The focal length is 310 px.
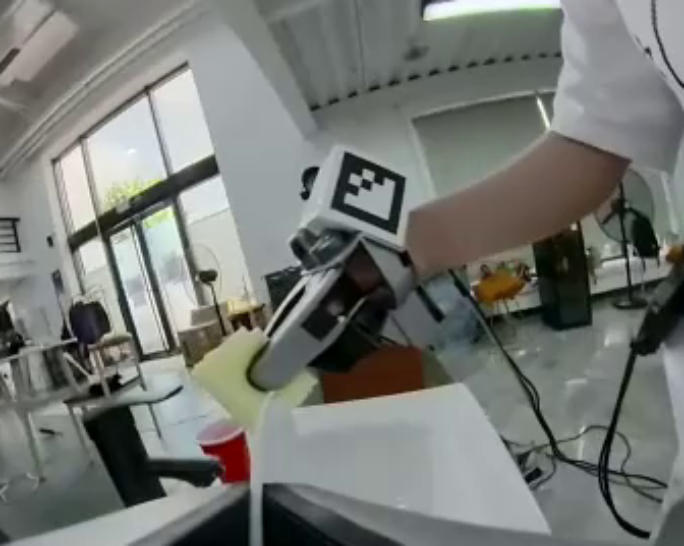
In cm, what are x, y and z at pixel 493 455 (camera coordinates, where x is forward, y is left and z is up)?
(31.9, -18.8, -19.9)

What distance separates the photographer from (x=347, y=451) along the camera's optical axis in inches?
16.22

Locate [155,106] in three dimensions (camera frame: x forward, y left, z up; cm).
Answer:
(418.1, 275.8, 282.2)

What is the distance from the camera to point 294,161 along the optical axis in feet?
12.43

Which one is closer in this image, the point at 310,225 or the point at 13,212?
the point at 310,225

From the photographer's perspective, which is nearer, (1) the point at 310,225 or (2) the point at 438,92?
(1) the point at 310,225

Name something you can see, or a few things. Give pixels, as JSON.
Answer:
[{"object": "clear plate", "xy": [255, 522]}]

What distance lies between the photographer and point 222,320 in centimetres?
354.5

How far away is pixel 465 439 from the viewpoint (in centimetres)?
37.0

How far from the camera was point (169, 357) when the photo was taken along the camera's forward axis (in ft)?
13.96

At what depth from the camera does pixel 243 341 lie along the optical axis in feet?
0.70

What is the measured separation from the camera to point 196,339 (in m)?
3.37

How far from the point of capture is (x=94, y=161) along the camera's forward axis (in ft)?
14.00

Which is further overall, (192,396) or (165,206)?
(165,206)

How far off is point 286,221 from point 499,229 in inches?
146.19

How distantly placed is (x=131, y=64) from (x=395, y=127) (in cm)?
401.4

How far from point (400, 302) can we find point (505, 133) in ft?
14.81

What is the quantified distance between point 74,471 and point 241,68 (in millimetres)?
4713
